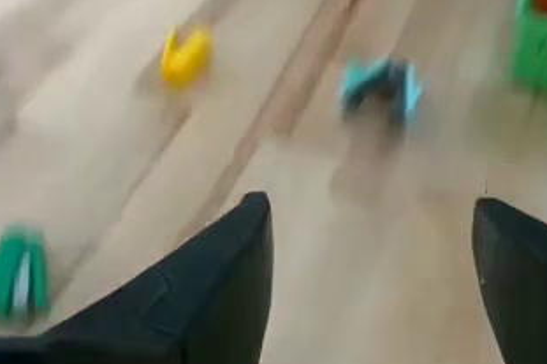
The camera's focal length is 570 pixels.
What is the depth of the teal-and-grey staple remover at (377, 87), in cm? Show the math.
True size ≈ 4.5 cm
Opposite edges: (343, 79), (417, 98)
Size in the image = sqrt((417 - 343)^2 + (98 - 79)^2) = 76 px
Depth = focal length * true size / size in the image = 570 * 4.5 / 76 = 33.8 cm
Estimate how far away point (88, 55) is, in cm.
34.5
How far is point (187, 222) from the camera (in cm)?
27.8
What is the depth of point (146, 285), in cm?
7.0
